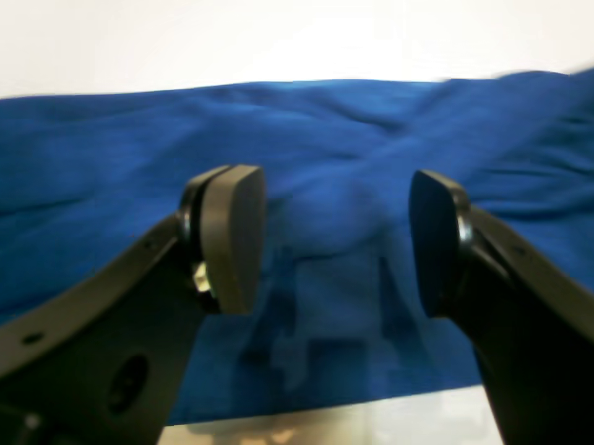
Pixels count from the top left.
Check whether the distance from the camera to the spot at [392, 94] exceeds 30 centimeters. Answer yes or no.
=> no
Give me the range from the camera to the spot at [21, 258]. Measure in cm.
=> 22.5 centimeters
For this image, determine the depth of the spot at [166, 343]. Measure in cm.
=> 8.2 centimeters
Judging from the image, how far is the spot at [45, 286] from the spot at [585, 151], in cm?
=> 34.8 centimeters
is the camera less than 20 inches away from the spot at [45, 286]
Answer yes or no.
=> yes
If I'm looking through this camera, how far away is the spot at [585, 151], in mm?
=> 199 millimeters
